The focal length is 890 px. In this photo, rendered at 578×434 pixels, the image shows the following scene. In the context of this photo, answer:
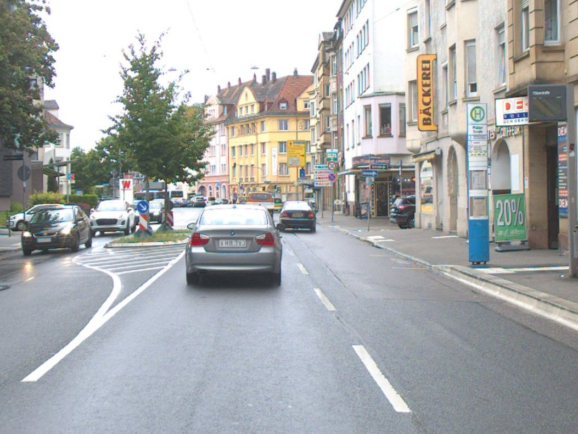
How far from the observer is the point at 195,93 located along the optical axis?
30759 mm

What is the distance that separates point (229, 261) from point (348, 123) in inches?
2282

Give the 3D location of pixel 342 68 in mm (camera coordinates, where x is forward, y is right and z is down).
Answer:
(77527, 4712, -12382)

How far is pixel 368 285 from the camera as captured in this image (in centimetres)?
1643

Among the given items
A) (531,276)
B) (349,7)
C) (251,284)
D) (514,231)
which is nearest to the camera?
(251,284)

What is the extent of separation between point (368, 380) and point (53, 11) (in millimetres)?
34124

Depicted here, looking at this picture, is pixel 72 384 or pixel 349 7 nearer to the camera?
pixel 72 384

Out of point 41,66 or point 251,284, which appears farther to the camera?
point 41,66

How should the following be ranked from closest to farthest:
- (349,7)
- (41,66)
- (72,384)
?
1. (72,384)
2. (41,66)
3. (349,7)

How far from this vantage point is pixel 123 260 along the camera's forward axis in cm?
2350

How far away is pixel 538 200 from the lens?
24901mm

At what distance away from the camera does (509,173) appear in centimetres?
2842

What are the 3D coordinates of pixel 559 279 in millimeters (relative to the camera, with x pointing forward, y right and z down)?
(15804, 4780, 1046)

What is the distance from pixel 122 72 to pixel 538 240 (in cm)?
1543

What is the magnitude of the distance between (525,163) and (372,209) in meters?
32.2

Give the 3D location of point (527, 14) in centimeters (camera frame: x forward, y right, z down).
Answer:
(2336, 630, -509)

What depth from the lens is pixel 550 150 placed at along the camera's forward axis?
24.9 metres

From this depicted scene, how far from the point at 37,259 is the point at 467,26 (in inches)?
625

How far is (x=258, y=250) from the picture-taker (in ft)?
49.4

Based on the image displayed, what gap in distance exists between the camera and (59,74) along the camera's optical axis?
125 ft

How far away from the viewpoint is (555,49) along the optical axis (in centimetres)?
2168

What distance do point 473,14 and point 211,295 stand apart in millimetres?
18765

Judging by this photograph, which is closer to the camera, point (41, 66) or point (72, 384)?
point (72, 384)
